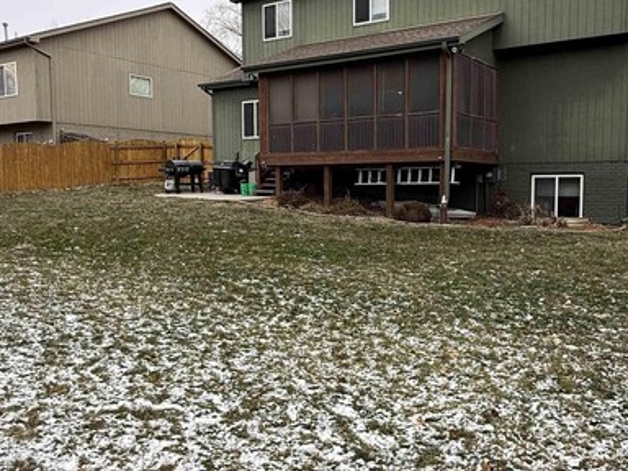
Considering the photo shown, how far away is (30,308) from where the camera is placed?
6.51m

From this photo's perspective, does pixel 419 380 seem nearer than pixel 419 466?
No

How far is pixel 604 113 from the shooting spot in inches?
543

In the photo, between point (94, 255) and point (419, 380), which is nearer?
point (419, 380)

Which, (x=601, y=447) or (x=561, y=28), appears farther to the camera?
(x=561, y=28)

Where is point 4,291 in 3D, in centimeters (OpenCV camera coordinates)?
(-371, 68, 717)

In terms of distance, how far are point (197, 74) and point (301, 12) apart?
11330 millimetres

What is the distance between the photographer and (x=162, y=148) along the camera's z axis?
2355 centimetres

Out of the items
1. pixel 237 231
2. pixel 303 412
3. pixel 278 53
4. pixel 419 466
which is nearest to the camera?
pixel 419 466

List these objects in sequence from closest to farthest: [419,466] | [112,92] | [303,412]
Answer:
[419,466]
[303,412]
[112,92]

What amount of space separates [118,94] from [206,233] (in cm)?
1695

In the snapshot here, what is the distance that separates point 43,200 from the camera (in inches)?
693

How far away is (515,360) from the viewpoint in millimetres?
4957

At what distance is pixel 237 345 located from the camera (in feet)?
17.6

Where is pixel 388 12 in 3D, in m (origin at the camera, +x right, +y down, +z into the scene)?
(2.18, -6.50, 16.70)

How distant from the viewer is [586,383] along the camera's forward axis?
446cm

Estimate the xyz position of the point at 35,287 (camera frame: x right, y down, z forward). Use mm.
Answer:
(-3470, 643, 7435)

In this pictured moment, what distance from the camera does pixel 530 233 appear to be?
11.7 metres

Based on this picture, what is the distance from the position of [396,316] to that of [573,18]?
36.4ft

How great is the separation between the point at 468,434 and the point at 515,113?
1299 cm

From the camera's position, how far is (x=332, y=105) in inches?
591

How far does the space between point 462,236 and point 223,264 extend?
4970mm

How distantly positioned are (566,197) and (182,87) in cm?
1949
